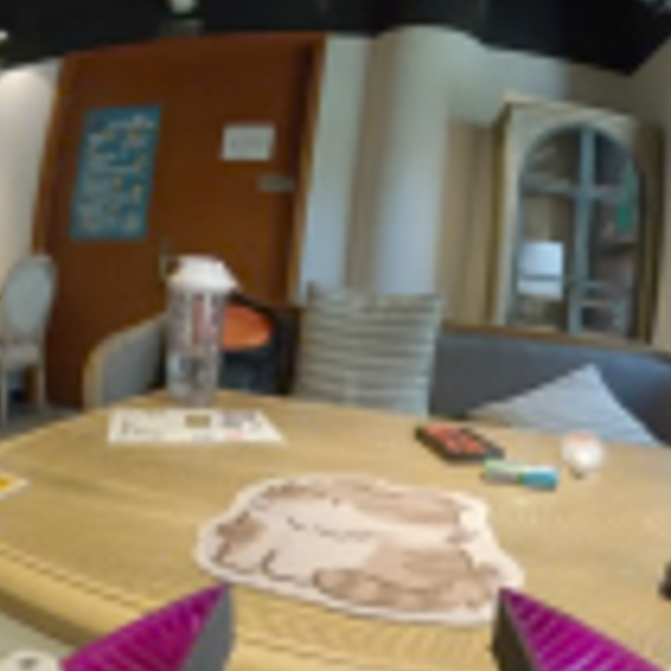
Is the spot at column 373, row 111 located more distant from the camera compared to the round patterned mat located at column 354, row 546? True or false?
true

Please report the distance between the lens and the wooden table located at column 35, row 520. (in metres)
0.395 m

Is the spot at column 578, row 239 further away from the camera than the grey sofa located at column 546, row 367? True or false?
true

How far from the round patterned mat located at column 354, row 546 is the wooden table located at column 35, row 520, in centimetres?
26.6 cm

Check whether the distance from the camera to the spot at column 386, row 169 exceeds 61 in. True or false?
true

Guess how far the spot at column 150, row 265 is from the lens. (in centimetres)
333.6 cm

